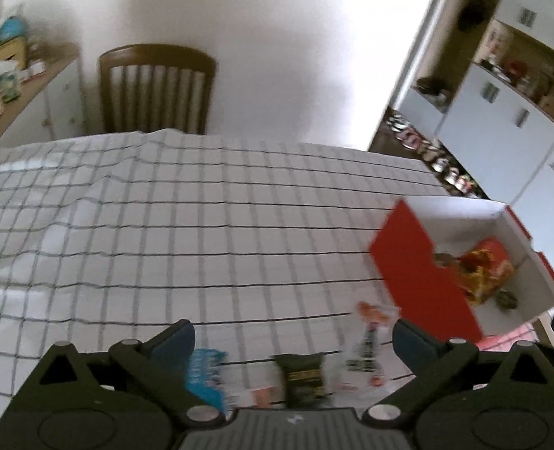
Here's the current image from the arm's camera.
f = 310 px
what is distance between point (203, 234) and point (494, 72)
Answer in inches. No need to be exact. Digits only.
103
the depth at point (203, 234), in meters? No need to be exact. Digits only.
0.41
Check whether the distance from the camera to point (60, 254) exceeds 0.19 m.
yes
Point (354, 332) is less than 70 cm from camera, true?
yes
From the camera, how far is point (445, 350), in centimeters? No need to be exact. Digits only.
9
